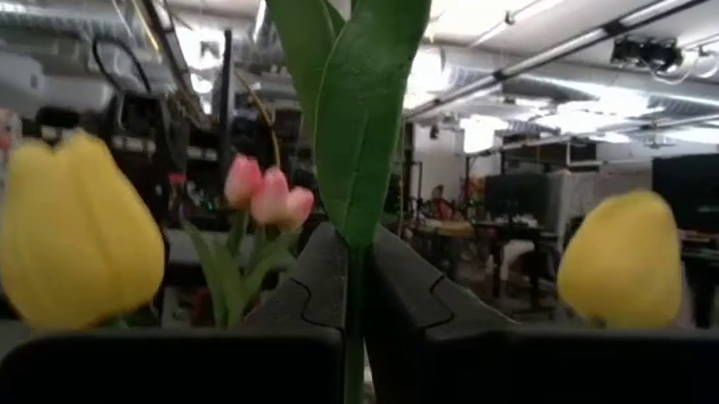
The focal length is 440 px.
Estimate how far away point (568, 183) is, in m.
5.00
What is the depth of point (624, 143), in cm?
511.7
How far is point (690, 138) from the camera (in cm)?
495.9
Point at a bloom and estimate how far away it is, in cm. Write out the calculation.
Position in the image: (244, 172)
Edges: (234, 207), (251, 158)
Size in the image = √((251 - 234)² + (207 - 158)²) = 52 px
True size ≈ 4.6 cm
Depth = focal length × true size / size in the image = 440 × 4.6 / 52 = 38.9 cm
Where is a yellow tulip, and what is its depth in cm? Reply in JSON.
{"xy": [82, 251], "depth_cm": 9.8}
